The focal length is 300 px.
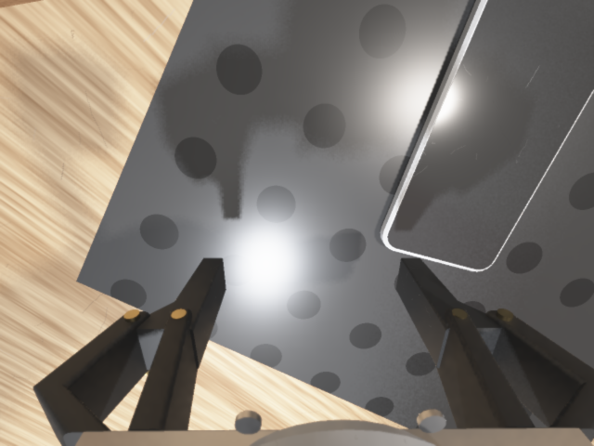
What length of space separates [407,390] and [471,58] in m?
0.215

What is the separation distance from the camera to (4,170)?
0.159 m

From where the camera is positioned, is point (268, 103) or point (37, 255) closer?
point (268, 103)

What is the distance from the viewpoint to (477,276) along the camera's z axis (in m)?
0.188

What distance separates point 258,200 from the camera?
0.168 meters

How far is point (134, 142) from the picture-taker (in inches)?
6.11

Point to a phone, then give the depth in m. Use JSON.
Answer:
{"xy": [493, 129], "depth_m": 0.149}

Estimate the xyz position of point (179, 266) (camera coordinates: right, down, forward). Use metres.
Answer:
(-0.070, 0.026, 0.181)

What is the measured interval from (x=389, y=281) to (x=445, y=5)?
0.474ft

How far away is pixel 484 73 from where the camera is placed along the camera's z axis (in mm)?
140

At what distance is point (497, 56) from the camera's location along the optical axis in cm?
13.7

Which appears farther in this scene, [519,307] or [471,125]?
[519,307]

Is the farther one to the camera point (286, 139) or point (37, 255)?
point (37, 255)

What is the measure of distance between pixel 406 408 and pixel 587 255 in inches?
6.26

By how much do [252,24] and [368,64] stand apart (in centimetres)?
5.7

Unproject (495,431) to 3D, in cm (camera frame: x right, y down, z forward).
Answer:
(4.2, 4.4, 6.4)

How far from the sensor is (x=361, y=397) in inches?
8.79

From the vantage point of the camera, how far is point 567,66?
0.458 ft
